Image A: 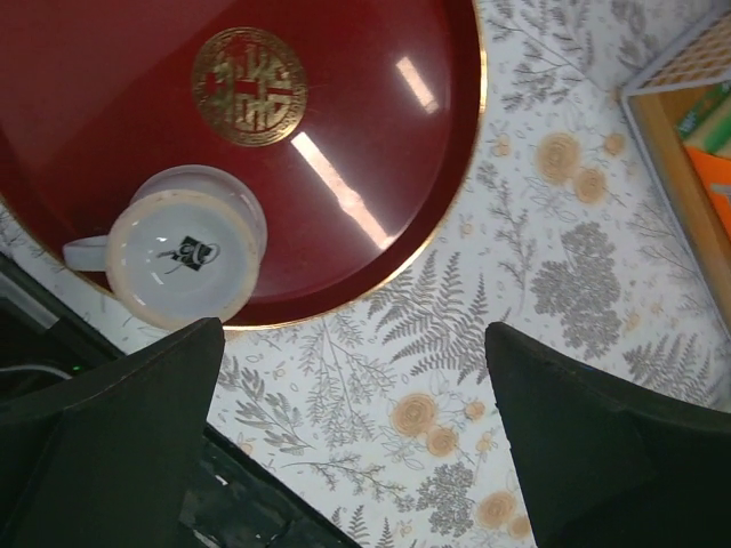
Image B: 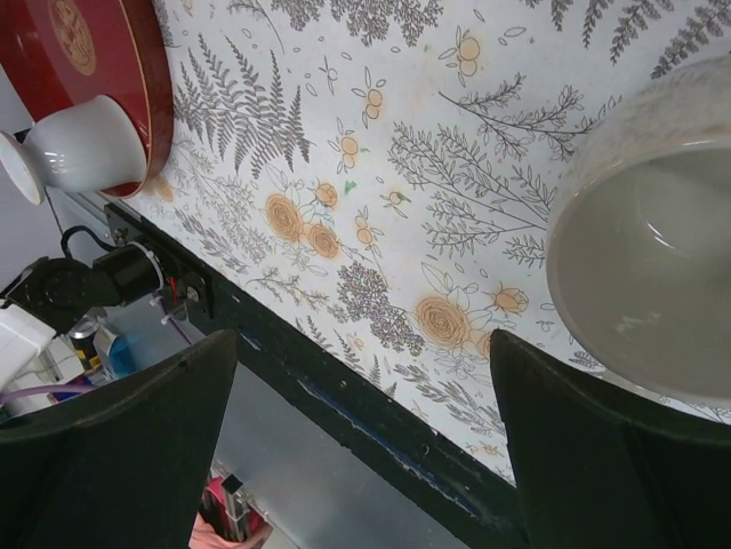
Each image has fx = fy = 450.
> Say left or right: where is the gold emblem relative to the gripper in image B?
left
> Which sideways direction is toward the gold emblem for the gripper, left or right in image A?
left
